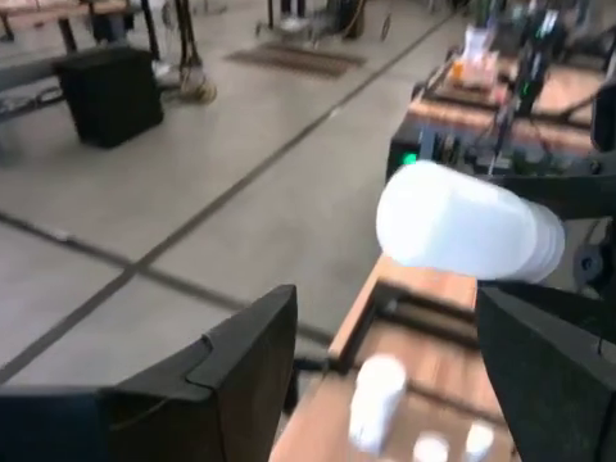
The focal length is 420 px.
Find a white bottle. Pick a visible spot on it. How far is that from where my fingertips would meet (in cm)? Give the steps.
Where the fingertips would meet: pixel (395, 307), depth: about 11.0 cm
White bottle: pixel (381, 377), depth: about 35.2 cm
Forward = object depth - fingertip depth = 35.2 - 11.0 = 24.2 cm
Right of the fingertips: about 1.1 cm
Down from the fingertips: about 10.2 cm
Straight-line distance = sqrt(forward^2 + right^2 + down^2) = sqrt(24.2^2 + 1.1^2 + 10.2^2) = 26.3 cm
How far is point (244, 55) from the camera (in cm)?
472.3
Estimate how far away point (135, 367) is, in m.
1.535
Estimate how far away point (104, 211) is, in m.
2.313
